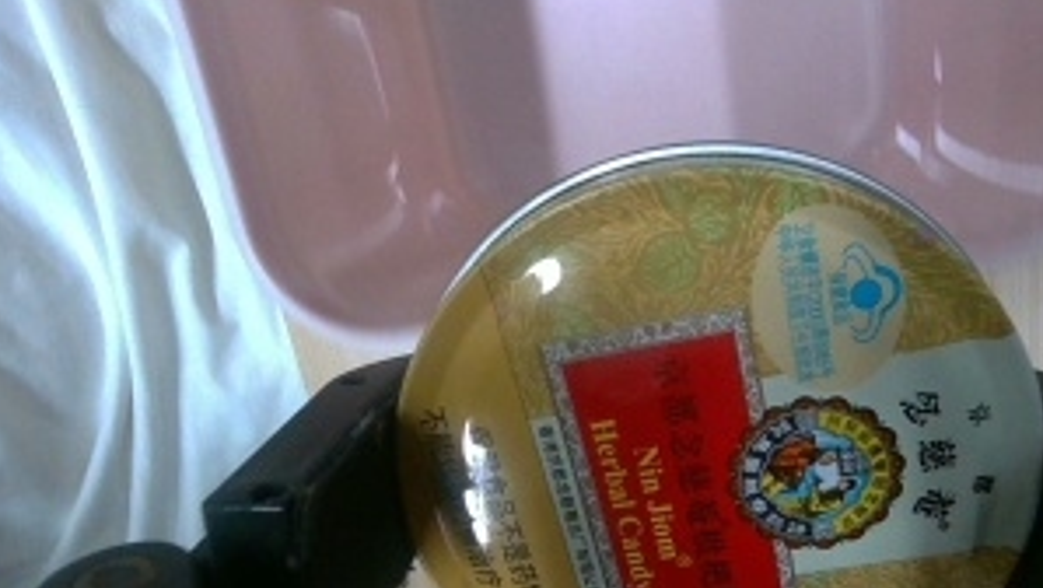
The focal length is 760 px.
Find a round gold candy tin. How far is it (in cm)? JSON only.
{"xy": [722, 432], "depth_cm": 7.7}
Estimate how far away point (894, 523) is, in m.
0.080
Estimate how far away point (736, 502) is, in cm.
8.0
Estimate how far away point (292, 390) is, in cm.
29.8
